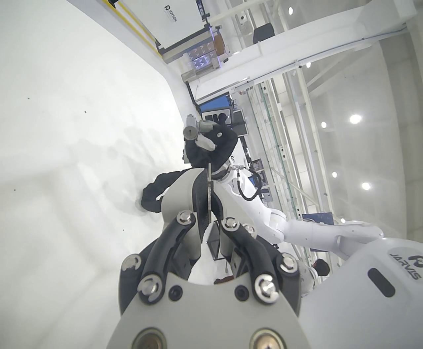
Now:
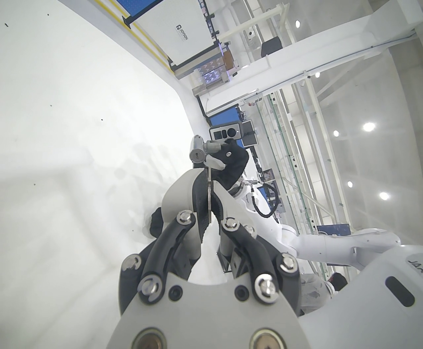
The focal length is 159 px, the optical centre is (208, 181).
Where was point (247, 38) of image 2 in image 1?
[239, 22]
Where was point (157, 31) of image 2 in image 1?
[144, 10]
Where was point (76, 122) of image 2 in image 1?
[57, 116]
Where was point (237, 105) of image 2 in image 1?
[228, 93]
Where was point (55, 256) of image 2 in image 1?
[44, 264]
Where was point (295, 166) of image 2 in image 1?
[283, 156]
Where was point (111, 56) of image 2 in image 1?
[94, 39]
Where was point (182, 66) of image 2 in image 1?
[170, 49]
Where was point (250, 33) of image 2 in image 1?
[242, 17]
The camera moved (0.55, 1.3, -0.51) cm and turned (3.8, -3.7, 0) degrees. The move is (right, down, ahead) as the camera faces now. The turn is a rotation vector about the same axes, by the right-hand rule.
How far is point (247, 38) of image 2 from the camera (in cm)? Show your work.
Same point in image 1: (239, 22)
Lens distortion: too large to triangulate
Estimated depth ≈ 413.0 cm
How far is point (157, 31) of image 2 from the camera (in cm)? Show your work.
Same point in image 1: (144, 10)
Lens distortion: too large to triangulate
Estimated depth ≈ 243.6 cm
